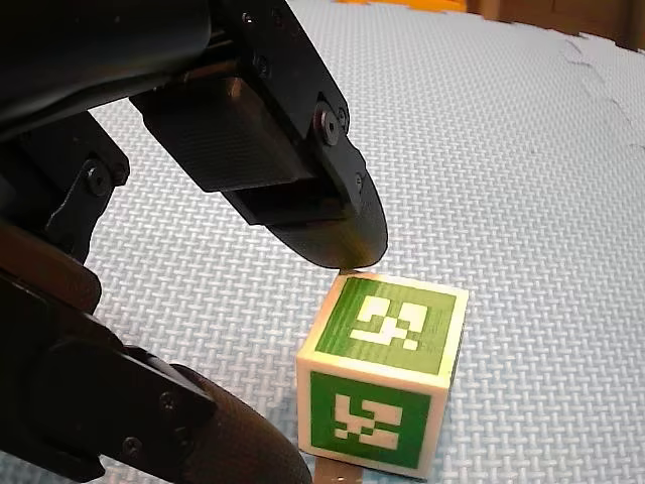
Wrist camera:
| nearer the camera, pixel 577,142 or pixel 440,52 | pixel 577,142 |
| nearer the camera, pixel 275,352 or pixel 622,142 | pixel 275,352 |
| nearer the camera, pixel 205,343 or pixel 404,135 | pixel 205,343 |
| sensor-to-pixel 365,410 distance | 139 millimeters |
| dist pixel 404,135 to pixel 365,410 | 181 millimeters |
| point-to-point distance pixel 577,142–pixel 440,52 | 122 millimeters |
